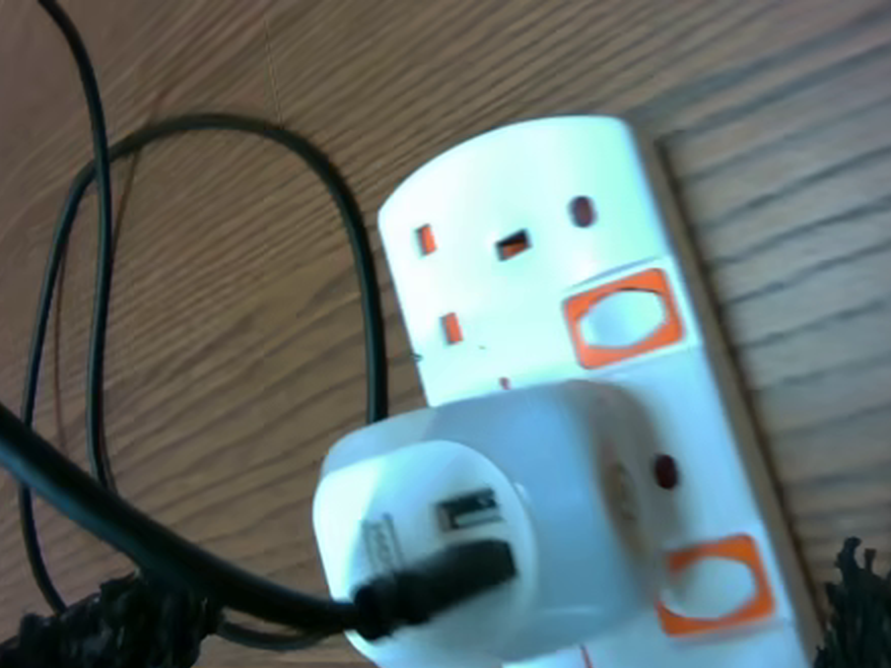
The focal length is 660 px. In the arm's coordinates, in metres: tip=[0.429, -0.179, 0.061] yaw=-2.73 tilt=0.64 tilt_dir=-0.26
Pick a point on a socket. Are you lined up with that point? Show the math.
Socket: pixel (565, 264)
Going straight down, the gripper lands at: (548, 582)
Offset right in the picture: about -0.014 m (as if seen from straight overhead; perspective puts the point's pixel right of the landing spot)
Offset up in the picture: about 0.053 m
Picture right, in the arm's axes = (cos(yaw), sin(yaw)) = (cos(-2.73), sin(-2.73)) = (-0.916, -0.400)
Picture up, in the arm's axes = (-sin(yaw), cos(yaw)) = (0.400, -0.916)
Move = offset right * picture right + offset up * picture up = -0.014 * (-0.916, -0.400) + 0.053 * (0.400, -0.916) = (0.034, -0.043) m
New position = tip + move = (0.429, -0.179) + (0.034, -0.043) = (0.463, -0.222) m
Length of the move = sqrt(0.034^2 + (-0.043)^2) = 0.055 m
Lined up (within 0.02 m)? 0.055 >= 0.02, so no
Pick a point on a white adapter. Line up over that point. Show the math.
White adapter: pixel (482, 530)
Going straight down, the gripper lands at: (548, 582)
Offset right in the picture: about -0.012 m
Offset up in the picture: about 0.007 m
Picture right, in the arm's axes = (cos(yaw), sin(yaw)) = (cos(-2.73), sin(-2.73)) = (-0.916, -0.400)
Picture up, in the arm's axes = (-sin(yaw), cos(yaw)) = (0.400, -0.916)
Move = offset right * picture right + offset up * picture up = -0.012 * (-0.916, -0.400) + 0.007 * (0.400, -0.916) = (0.014, -0.002) m
New position = tip + move = (0.429, -0.179) + (0.014, -0.002) = (0.443, -0.181) m
Length of the move = sqrt(0.014^2 + (-0.002)^2) = 0.014 m
Lined up already (within 0.02 m)? 0.014 < 0.02, so yes
